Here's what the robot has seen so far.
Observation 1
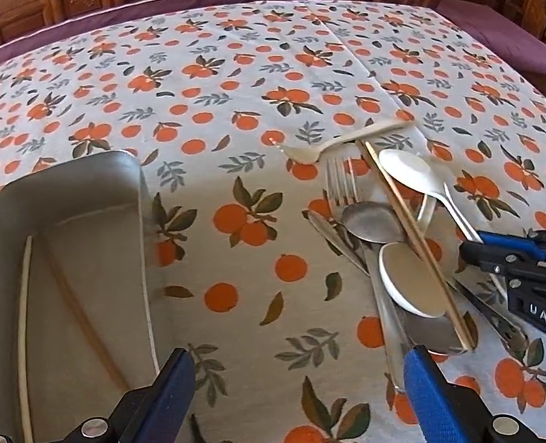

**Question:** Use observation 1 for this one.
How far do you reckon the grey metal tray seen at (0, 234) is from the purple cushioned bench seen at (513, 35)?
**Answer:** 132.8cm.

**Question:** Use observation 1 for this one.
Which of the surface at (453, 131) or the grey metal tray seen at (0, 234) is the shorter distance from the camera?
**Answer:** The grey metal tray seen at (0, 234).

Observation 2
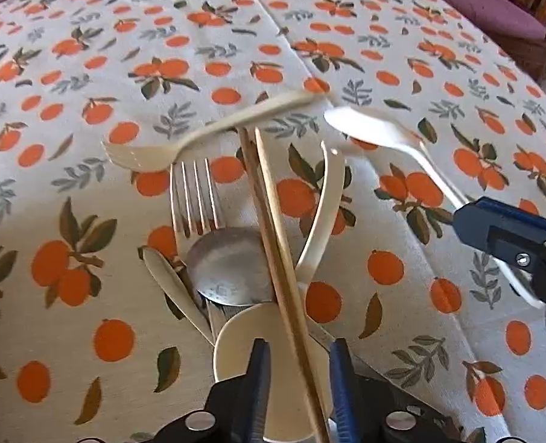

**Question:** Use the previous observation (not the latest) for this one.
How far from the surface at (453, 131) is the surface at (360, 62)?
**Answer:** 16.0cm.

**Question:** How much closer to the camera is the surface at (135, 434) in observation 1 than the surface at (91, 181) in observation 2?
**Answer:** 13.7cm.

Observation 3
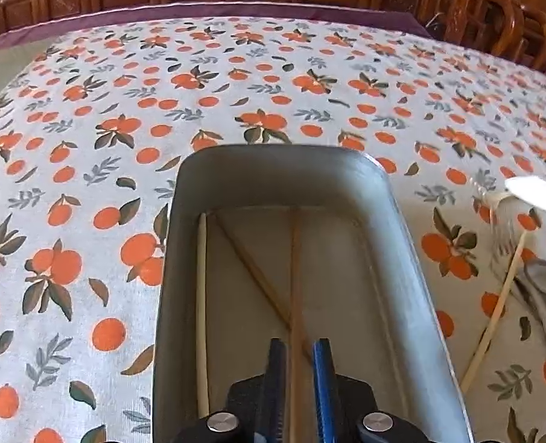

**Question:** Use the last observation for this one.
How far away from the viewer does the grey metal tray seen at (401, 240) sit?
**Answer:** 18.8cm.

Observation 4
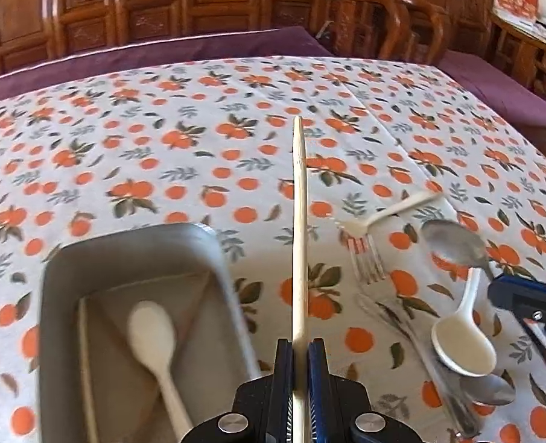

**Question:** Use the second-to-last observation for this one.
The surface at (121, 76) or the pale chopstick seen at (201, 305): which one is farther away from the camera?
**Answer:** The surface at (121, 76).

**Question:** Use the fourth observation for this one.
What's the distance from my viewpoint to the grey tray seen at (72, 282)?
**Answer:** 23.6cm.

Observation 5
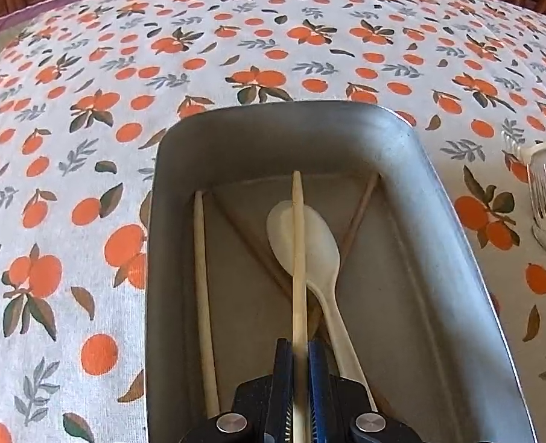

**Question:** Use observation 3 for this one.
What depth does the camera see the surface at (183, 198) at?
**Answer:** 20.8cm.

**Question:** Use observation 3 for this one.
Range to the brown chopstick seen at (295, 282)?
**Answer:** 22.2cm.

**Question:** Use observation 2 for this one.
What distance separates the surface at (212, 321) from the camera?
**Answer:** 16.6cm.

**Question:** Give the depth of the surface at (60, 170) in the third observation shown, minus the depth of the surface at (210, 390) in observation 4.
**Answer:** 7.2cm.

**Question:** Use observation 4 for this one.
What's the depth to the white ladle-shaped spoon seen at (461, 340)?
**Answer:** 23.4cm.

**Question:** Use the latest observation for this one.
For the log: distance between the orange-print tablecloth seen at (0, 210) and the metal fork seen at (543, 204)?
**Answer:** 39.0cm.

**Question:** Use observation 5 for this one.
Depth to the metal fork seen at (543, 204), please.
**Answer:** 21.3cm.

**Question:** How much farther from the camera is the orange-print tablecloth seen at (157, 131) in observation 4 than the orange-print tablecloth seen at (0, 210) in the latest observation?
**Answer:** 21.9cm.

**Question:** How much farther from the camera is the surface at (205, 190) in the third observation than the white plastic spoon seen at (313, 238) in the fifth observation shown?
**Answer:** 5.9cm.

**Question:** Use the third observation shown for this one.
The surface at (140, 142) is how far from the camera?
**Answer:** 31.5cm.

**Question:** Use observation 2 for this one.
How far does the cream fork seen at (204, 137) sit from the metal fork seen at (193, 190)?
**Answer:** 4.2cm.

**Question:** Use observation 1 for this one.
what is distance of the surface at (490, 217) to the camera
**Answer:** 27.3cm.

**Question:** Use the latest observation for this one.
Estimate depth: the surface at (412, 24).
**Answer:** 38.2cm.

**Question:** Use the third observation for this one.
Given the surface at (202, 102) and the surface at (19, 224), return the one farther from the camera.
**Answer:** The surface at (202, 102).

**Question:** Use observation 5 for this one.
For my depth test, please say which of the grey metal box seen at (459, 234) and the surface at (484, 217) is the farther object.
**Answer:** The surface at (484, 217).

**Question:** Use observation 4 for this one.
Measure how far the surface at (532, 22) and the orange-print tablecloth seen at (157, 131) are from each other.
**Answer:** 184.6cm.

